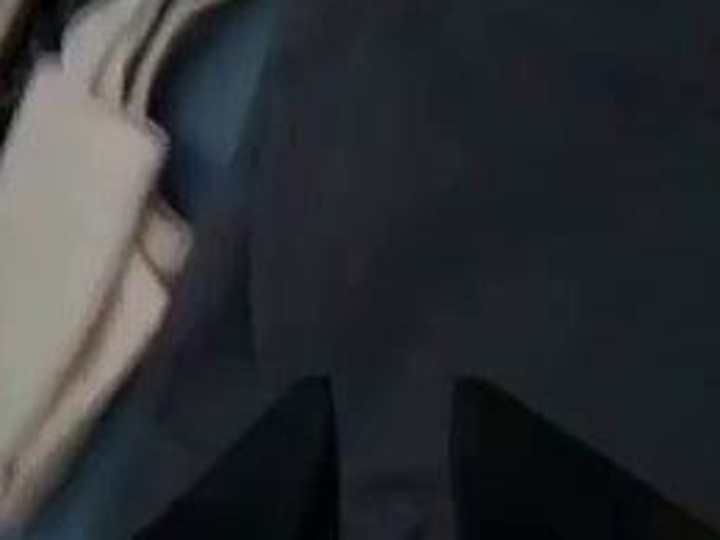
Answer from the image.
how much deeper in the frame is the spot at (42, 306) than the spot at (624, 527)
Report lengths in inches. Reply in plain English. 13.2 inches, approximately.
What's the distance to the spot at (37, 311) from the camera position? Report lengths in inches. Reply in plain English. The spot at (37, 311) sits about 15.9 inches away.
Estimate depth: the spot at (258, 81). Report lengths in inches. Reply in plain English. Somewhere near 13.7 inches.
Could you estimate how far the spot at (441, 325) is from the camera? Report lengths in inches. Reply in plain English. Maybe 11.3 inches.
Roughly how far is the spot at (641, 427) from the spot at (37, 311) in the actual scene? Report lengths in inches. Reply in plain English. Somewhere around 10.9 inches.
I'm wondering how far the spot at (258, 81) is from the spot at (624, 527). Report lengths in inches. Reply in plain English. About 11.8 inches.
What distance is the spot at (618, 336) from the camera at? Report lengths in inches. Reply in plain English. The camera is 9.7 inches from the spot at (618, 336).
